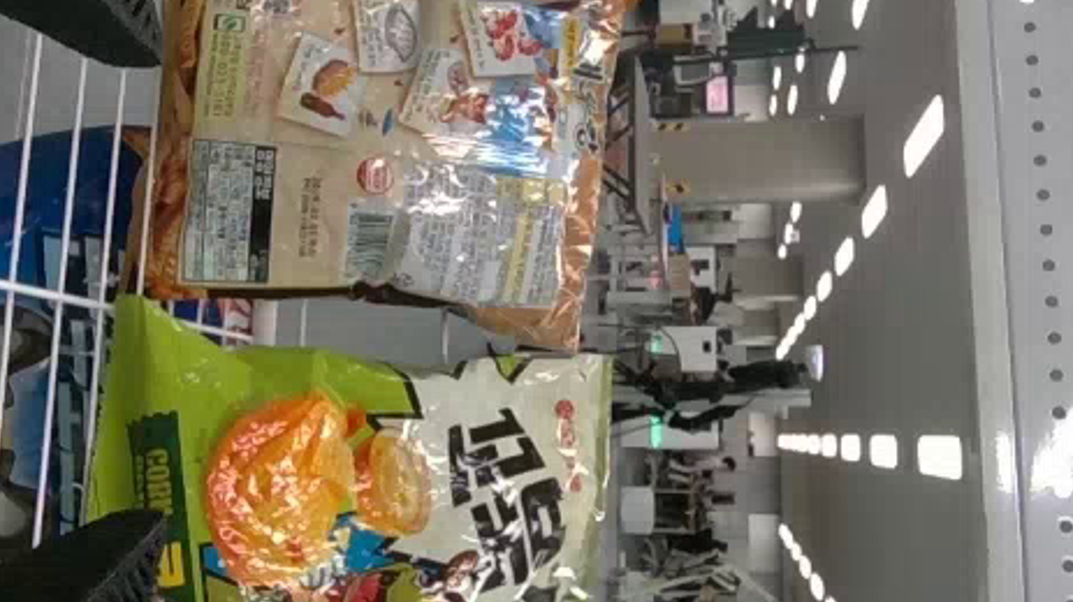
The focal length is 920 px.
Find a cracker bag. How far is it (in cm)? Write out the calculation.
Position in the image: (383, 526)
Edge pixels: (90, 513), (592, 565)
Size in pixels = sqrt((592 - 90)^2 + (565 - 513)^2) = 505 px
Physical size: about 22.1 cm
Distance from the camera = focal length * physical size / size in pixels = 920 * 22.1 / 505 = 40.3 cm
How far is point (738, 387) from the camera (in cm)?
435.8
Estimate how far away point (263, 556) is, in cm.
34.3
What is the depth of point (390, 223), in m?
0.390
